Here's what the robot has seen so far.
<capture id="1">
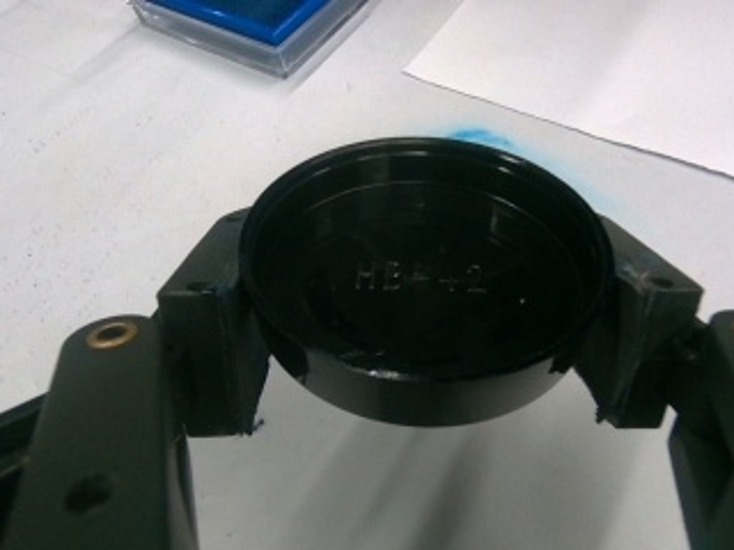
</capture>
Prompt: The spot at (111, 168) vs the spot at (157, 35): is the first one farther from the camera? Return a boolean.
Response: false

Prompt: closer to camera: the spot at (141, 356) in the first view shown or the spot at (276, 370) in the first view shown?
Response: the spot at (141, 356) in the first view shown

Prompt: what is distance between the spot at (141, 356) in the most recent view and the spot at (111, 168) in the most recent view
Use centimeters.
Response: around 14.1 cm

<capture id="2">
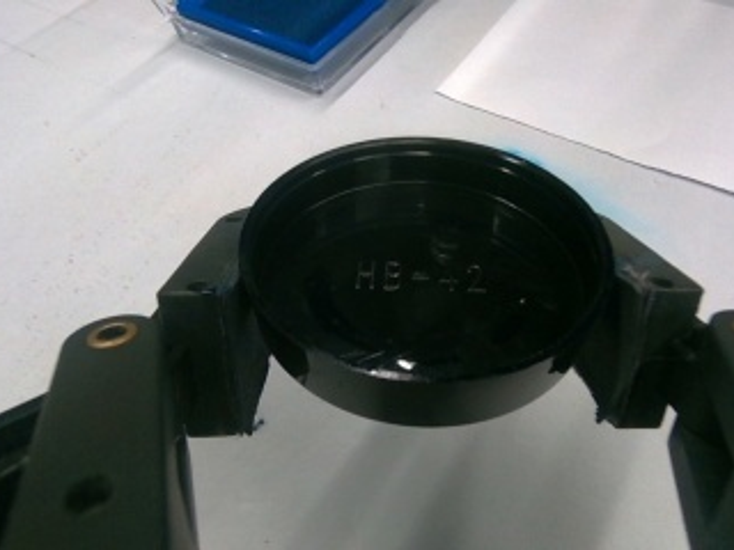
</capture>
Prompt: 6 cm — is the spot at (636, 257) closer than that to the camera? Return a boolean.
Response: false

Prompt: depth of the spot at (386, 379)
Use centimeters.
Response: around 6.9 cm

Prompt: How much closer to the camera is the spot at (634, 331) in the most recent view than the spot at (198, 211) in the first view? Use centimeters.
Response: 9.4 cm

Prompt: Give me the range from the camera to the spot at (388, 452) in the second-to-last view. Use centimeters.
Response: around 12.4 cm

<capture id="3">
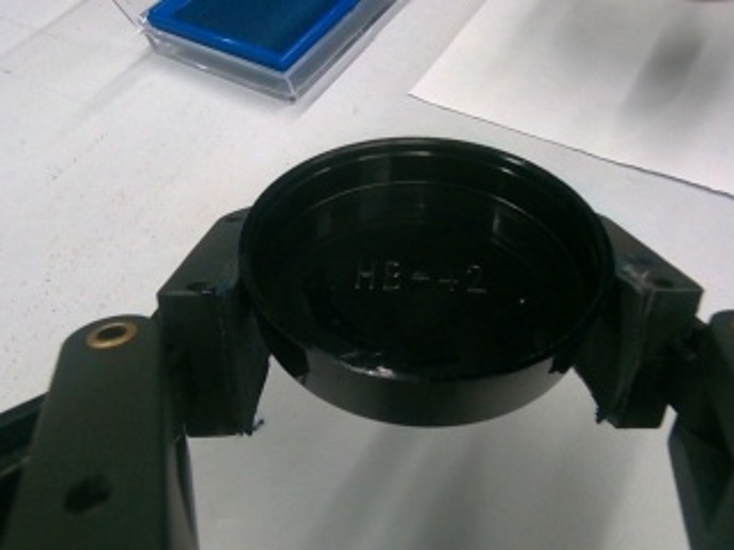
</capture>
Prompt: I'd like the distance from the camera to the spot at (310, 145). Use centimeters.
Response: around 19.2 cm

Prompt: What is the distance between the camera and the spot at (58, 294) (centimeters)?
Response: around 17.1 cm

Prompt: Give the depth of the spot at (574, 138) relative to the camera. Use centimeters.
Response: around 17.6 cm

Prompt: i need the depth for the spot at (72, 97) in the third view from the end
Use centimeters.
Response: around 21.1 cm

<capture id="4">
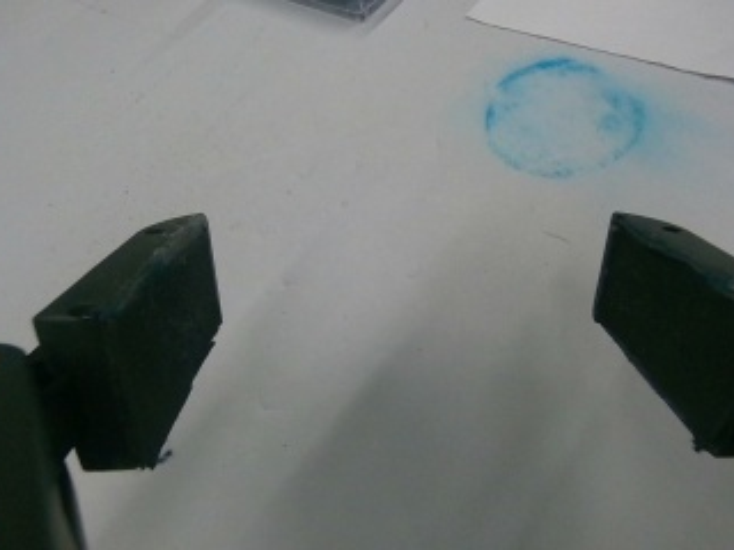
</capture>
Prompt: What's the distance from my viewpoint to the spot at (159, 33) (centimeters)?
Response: around 23.6 cm

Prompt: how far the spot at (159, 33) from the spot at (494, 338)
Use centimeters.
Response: around 21.6 cm

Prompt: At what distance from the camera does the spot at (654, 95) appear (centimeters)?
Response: around 14.4 cm

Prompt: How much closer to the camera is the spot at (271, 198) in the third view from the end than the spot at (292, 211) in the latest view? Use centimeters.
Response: 5.9 cm

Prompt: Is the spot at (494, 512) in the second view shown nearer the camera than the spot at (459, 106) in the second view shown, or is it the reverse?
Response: the spot at (494, 512) in the second view shown

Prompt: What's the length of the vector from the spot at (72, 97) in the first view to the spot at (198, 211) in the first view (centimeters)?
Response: around 9.4 cm

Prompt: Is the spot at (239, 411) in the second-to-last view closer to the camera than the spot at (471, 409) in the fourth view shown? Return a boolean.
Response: true

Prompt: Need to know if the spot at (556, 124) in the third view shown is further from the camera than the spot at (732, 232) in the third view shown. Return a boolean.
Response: true

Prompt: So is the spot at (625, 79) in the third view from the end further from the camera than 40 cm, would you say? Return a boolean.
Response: false

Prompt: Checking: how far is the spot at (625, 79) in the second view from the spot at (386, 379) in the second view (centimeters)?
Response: around 18.5 cm

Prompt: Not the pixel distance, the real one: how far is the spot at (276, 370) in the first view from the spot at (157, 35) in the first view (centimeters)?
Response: around 17.7 cm

